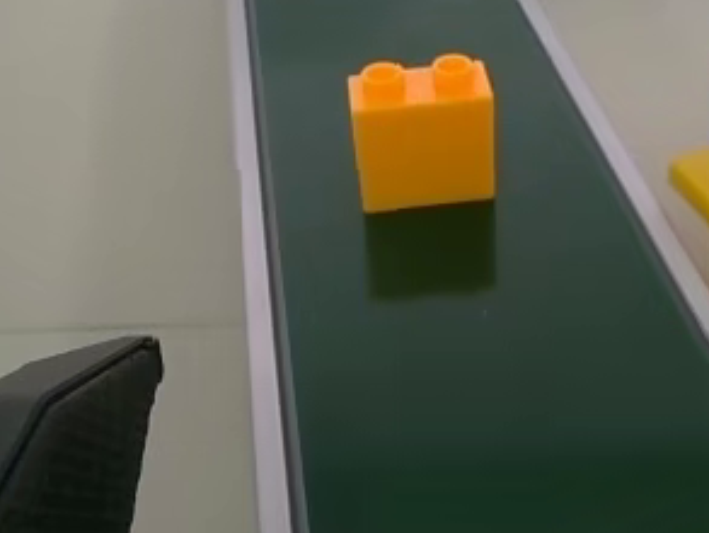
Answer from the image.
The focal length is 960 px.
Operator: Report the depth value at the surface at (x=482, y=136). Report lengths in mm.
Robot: 207 millimetres
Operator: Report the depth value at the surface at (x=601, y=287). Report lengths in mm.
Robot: 192 millimetres
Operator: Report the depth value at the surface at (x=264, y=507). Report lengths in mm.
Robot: 159 millimetres
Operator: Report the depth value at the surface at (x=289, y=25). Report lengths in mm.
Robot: 291 millimetres
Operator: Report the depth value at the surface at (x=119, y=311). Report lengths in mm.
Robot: 306 millimetres
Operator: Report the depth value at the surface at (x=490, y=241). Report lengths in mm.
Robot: 206 millimetres
